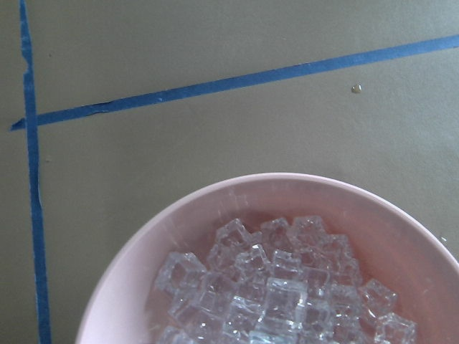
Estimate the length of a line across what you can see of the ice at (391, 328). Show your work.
Real span: about 2.3 cm
Opposite edges: (376, 328), (415, 328)
Span in the image = 415 - 376 = 39 px
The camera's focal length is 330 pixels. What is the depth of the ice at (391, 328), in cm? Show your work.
Depth = focal length * real span / span in the image = 330 * 2.3 / 39 = 19.5 cm
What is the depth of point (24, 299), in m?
0.27
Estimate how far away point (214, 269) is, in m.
0.22
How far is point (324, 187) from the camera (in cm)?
16.9
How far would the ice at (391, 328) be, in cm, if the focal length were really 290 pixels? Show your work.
Depth = focal length * real span / span in the image = 290 * 2.3 / 39 = 17.1 cm
